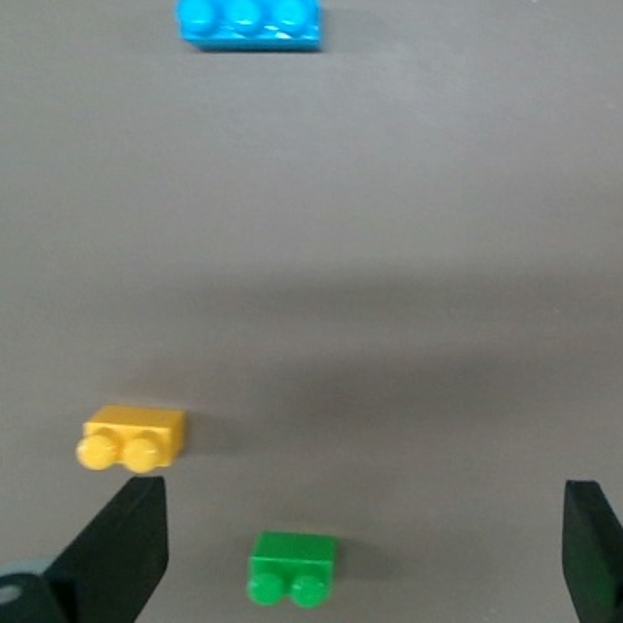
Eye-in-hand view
Measured across, the green brick at (291, 564) comes to 2.5 inches.
Between the green brick at (291, 564) and the yellow block at (140, 437), the distance is 6.0 inches.
The scene depth at the yellow block is 19.7 inches.
